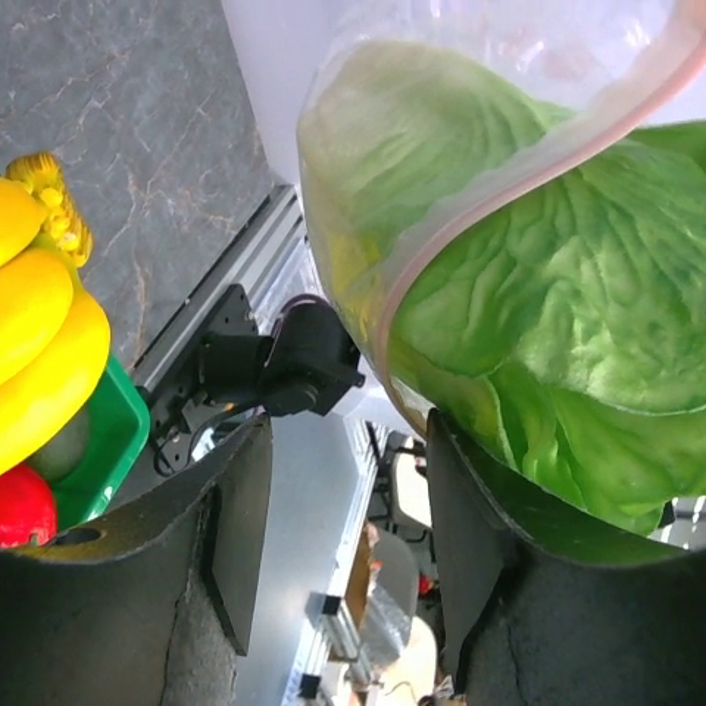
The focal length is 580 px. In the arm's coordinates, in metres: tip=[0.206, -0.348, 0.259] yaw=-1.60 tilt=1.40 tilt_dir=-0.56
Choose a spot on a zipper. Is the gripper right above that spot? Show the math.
Zipper: pixel (537, 177)
Spot straight below the gripper: (347, 427)
Gap right in the picture: about -0.016 m (measured in the arm's xy plane; from this camera angle, the point appears right of the landing spot)
Gap up in the picture: about 0.054 m
Picture right, in the arm's axes = (cos(yaw), sin(yaw)) = (cos(-1.60), sin(-1.60)) = (-0.029, -1.000)
Picture up, in the arm's axes = (-sin(yaw), cos(yaw)) = (1.000, -0.029)
Move = gap right * picture right + gap up * picture up = -0.016 * (-0.029, -1.000) + 0.054 * (1.000, -0.029) = (0.054, 0.014) m
Goal = tip + move = (0.206, -0.348) + (0.054, 0.014) = (0.260, -0.334) m
Length of the move = sqrt(0.054^2 + 0.014^2) = 0.056 m
Lined up (within 0.02 m)? 0.056 >= 0.02, so no
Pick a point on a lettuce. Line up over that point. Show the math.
Lettuce: pixel (583, 309)
Spot straight below the gripper: (347, 427)
Gap right in the picture: about -0.007 m (measured in the arm's xy plane; from this camera angle, the point appears right of the landing spot)
Gap up in the picture: about 0.025 m
Picture right, in the arm's axes = (cos(yaw), sin(yaw)) = (cos(-1.60), sin(-1.60)) = (-0.029, -1.000)
Picture up, in the arm's axes = (-sin(yaw), cos(yaw)) = (1.000, -0.029)
Move = gap right * picture right + gap up * picture up = -0.007 * (-0.029, -1.000) + 0.025 * (1.000, -0.029) = (0.025, 0.006) m
Goal = tip + move = (0.206, -0.348) + (0.025, 0.006) = (0.231, -0.342) m
Length of the move = sqrt(0.025^2 + 0.006^2) = 0.026 m
Lined up before the move (within 0.02 m)? 0.026 >= 0.02, so no
